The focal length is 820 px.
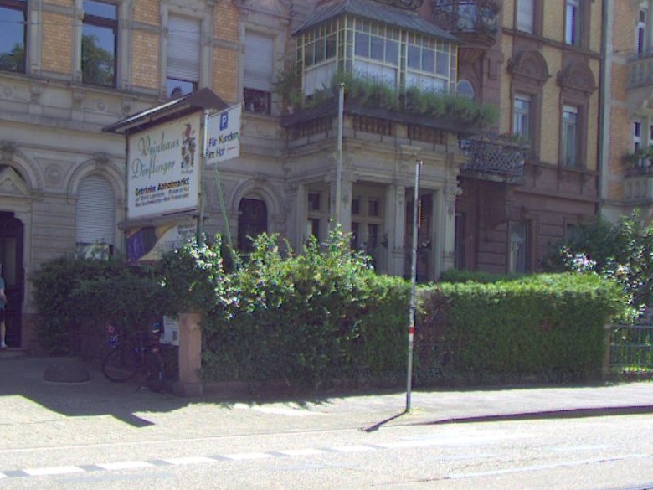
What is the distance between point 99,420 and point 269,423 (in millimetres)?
2046

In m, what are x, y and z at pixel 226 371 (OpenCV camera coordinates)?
(-1.60, 1.94, 13.06)

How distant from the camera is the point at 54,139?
688 inches

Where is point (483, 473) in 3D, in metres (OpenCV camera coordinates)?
(1.34, 1.94, 7.54)

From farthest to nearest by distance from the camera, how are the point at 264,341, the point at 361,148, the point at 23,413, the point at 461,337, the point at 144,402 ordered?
the point at 361,148, the point at 461,337, the point at 264,341, the point at 144,402, the point at 23,413

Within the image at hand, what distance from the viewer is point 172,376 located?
40.8 ft

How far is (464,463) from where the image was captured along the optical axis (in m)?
7.91

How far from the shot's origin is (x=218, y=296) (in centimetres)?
1299

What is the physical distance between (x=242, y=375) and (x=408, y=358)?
3.82m

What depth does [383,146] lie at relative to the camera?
21.1 meters

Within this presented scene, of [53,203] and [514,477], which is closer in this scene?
[514,477]

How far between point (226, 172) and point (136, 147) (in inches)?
233

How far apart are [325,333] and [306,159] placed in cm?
746

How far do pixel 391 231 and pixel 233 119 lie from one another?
9497 mm

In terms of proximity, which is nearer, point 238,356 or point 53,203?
point 238,356

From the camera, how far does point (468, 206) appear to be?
86.0 ft

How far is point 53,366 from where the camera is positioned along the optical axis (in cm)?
1315

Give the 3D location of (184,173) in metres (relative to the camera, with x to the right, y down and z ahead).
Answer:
(-2.30, -1.12, 13.34)

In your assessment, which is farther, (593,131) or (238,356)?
(593,131)

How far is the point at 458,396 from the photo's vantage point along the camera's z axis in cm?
1350

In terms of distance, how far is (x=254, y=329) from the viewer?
43.9 ft

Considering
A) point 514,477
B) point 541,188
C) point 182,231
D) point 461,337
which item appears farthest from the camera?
point 541,188

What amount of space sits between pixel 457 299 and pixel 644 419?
477 cm
